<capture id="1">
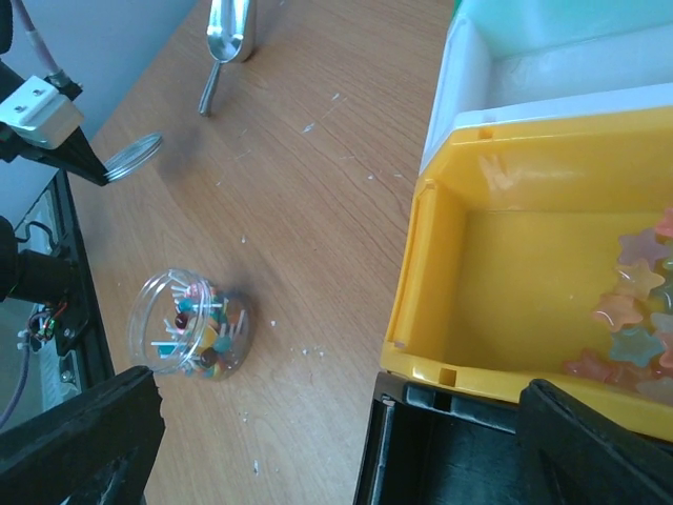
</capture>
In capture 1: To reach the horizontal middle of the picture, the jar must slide right.
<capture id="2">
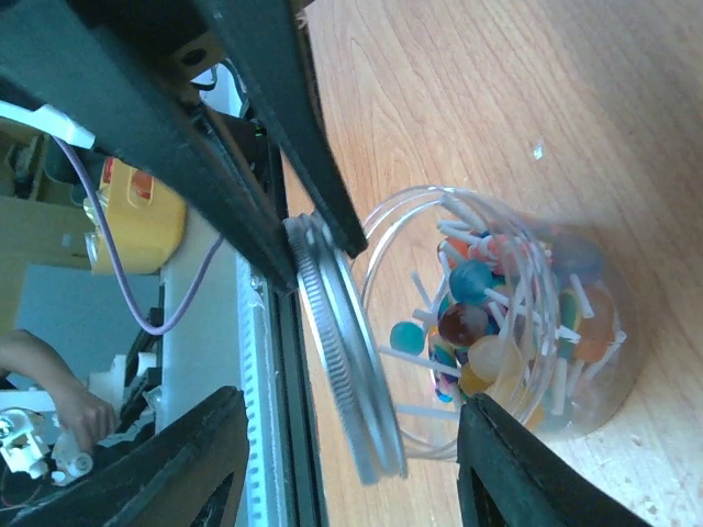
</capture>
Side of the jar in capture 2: right.
